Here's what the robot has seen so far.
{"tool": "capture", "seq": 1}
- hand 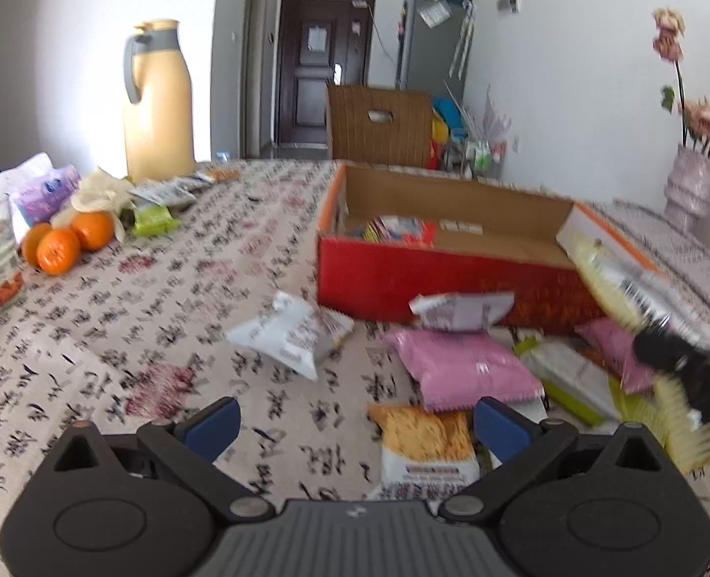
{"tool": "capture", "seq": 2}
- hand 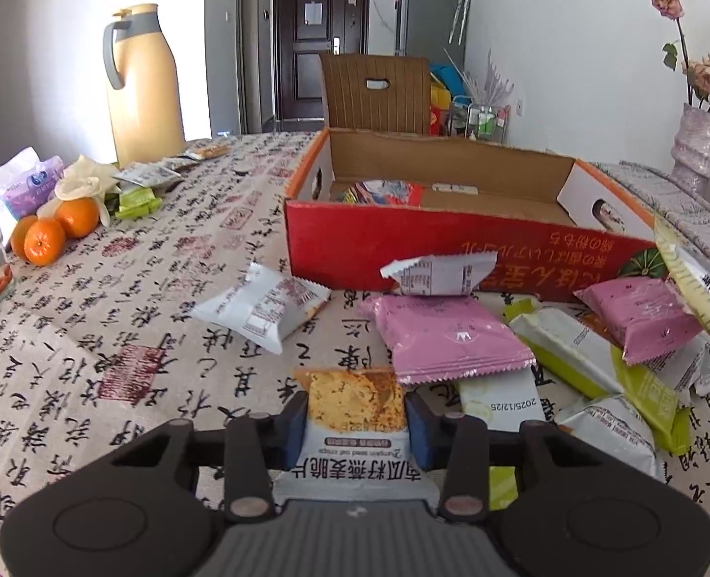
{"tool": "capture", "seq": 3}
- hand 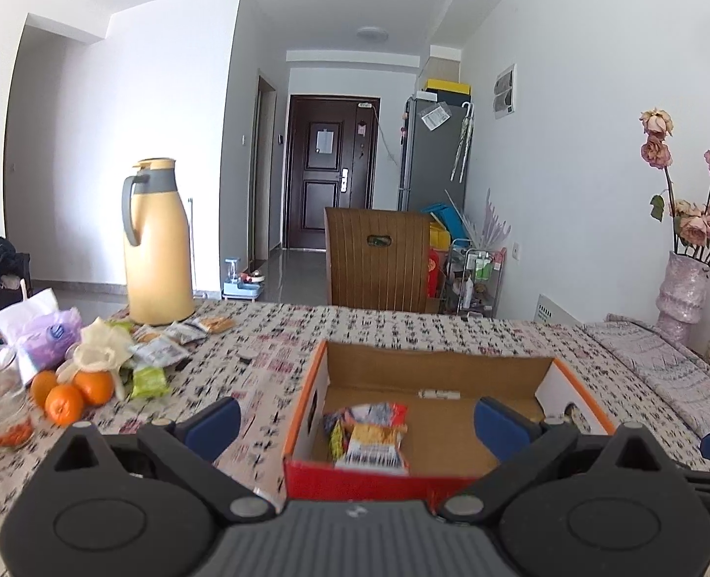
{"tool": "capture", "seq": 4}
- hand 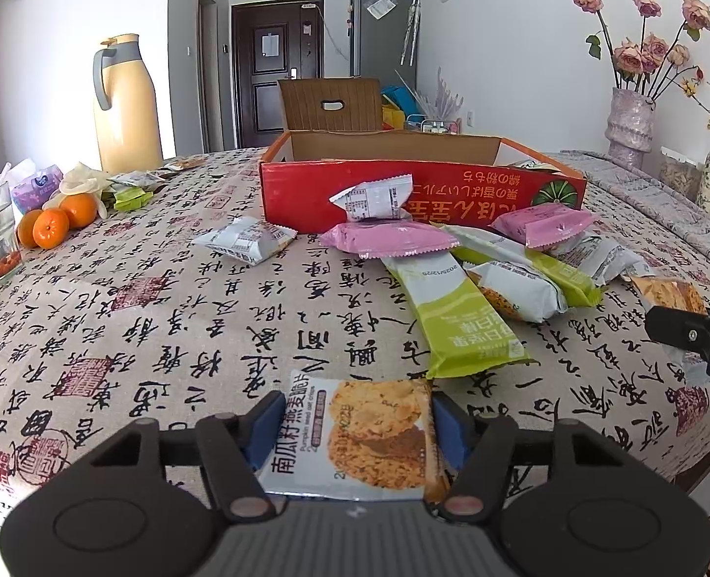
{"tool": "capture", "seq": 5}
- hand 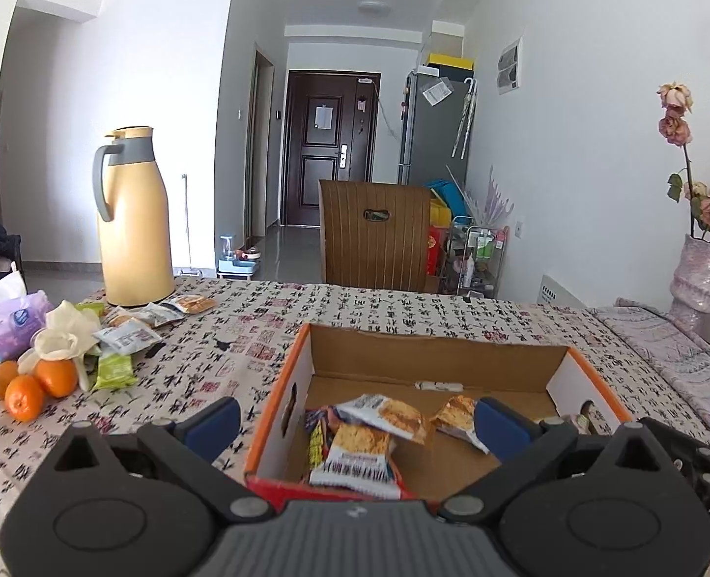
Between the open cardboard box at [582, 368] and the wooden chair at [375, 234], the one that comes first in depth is the open cardboard box.
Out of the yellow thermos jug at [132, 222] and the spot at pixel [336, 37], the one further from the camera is the spot at pixel [336, 37].
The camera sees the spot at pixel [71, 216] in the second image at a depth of 12.5 inches.
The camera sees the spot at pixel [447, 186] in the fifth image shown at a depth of 102.8 inches.
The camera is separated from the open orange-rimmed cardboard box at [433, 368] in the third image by 18.4 inches.
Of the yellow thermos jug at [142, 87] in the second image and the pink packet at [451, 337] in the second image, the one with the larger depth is the yellow thermos jug.
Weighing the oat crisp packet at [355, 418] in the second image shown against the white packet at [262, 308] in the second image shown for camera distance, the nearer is the oat crisp packet.
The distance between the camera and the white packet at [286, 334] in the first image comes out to 8.8 inches.
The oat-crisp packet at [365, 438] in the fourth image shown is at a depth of 4.7 inches.
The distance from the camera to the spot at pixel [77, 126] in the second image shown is 88.4 inches.
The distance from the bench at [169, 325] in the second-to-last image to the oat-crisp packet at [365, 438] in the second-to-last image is 6.3 inches.
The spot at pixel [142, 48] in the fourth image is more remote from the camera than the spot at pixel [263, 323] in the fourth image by 68.7 inches.
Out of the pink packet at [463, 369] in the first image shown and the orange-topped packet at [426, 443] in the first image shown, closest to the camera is the orange-topped packet.
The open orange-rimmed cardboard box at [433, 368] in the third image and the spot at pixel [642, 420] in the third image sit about 13.8 inches from each other.
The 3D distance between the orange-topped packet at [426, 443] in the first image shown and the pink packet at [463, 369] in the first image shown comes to 1.9 inches.
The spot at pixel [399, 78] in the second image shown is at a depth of 43.7 inches.
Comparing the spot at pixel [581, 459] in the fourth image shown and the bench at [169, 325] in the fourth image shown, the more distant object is the bench at [169, 325] in the fourth image shown.
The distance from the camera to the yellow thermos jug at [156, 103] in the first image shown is 19.8 inches.
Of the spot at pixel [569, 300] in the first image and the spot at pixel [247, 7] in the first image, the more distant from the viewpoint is the spot at pixel [247, 7] in the first image.
